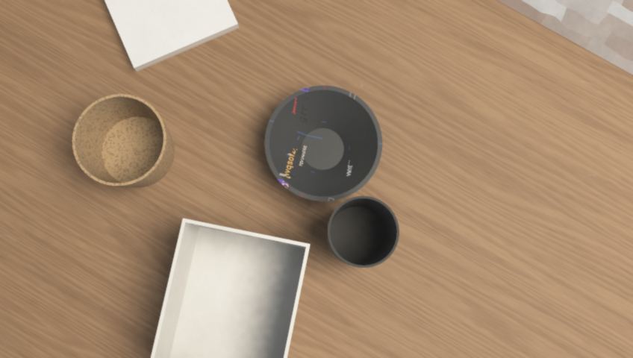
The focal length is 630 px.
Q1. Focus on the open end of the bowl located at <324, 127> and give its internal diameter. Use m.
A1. ~0.088 metres.

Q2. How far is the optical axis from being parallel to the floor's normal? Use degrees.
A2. ~8 deg.

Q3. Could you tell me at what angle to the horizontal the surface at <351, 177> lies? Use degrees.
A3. ~48 deg.

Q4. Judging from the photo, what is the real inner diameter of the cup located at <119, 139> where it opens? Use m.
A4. ~0.067 metres.

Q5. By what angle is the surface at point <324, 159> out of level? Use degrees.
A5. ~0 deg.

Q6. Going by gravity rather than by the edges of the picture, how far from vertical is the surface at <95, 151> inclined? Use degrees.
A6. ~6 deg.

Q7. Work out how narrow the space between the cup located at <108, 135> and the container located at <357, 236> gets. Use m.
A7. ~0.136 metres.

